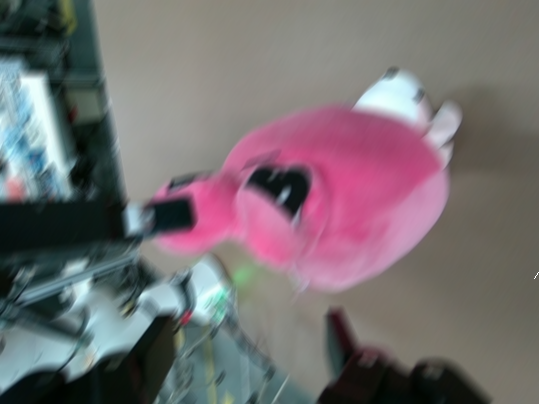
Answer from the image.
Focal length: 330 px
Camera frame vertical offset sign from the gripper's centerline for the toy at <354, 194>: up
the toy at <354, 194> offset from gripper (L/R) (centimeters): 6.4 to the right
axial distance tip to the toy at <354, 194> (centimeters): 5.1
